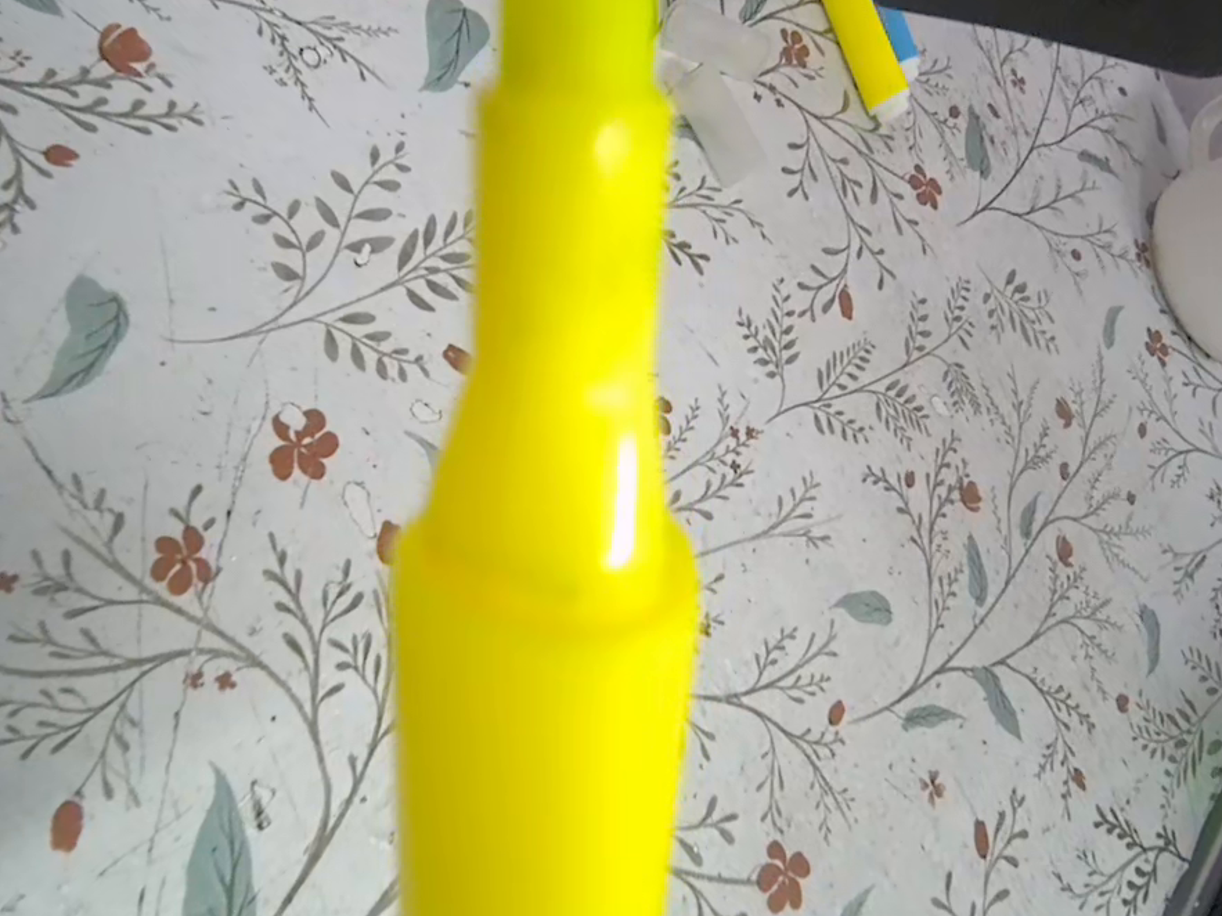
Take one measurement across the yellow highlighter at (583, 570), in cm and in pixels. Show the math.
Physical size ≈ 1.6 cm
Edges: (395, 570), (696, 570)
Size in the image = 696 − 395 = 301 px
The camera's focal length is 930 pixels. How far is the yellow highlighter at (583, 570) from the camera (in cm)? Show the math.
Distance = focal length × physical size / size in the image = 930 × 1.6 / 301 = 4.9 cm
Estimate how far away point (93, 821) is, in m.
0.169
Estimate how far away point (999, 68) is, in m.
0.402
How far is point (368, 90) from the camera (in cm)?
23.6
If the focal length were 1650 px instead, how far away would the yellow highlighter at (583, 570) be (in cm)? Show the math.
Distance = focal length × physical size / size in the image = 1650 × 1.6 / 301 = 8.8 cm
